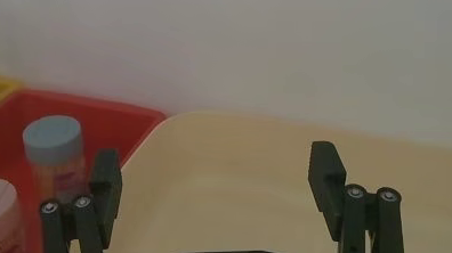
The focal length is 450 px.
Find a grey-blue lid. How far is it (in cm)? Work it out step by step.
Position in the image: (51, 138)
Edge pixels: (24, 146), (81, 135)
Size in the image = √((81 − 24)² + (146 − 135)²) = 58 px
Physical size ≈ 4.7 cm
Depth = focal length × physical size / size in the image = 450 × 4.7 / 58 = 36.5 cm
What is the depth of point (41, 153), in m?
0.374
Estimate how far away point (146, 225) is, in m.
0.397
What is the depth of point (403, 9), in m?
0.348
